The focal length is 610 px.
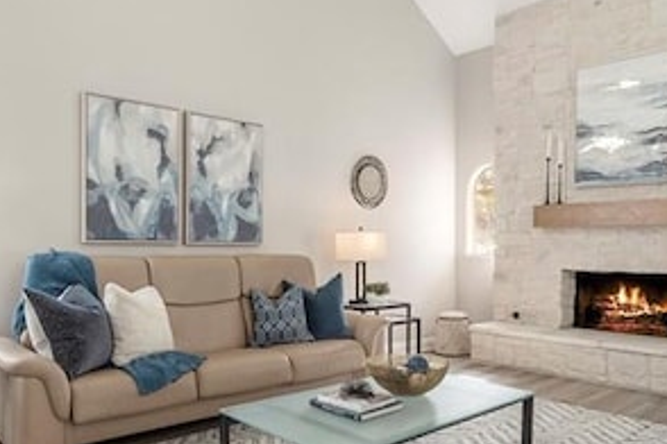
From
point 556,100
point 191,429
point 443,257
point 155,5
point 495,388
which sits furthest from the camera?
point 443,257

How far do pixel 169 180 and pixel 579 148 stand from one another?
130 inches

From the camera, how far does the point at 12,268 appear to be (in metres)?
3.54

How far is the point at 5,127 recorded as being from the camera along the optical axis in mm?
3542

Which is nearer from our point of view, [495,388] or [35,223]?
[495,388]

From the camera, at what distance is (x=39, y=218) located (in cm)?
366

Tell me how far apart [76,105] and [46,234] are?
80cm

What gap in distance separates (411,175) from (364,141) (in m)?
0.71

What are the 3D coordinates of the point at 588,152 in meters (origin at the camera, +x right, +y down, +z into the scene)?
(2.12, -0.56, 4.99)

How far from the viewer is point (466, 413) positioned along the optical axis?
8.07 feet

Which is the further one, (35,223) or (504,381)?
(504,381)

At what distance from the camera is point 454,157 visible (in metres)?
6.39

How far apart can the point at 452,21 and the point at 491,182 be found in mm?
1629

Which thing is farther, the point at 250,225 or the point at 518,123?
the point at 518,123

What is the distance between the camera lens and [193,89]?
4343mm

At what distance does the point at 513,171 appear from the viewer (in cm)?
550

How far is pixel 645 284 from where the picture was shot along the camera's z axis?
481 cm

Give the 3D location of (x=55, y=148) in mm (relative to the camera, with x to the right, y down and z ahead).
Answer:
(-1650, -427, 3723)

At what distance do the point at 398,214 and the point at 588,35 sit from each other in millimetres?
2223

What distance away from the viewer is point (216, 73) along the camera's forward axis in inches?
176

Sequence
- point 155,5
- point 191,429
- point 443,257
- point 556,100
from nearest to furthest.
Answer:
point 191,429 → point 155,5 → point 556,100 → point 443,257

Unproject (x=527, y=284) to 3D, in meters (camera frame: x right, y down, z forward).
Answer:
(1.74, 0.57, 5.34)

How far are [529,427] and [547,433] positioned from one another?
0.66m
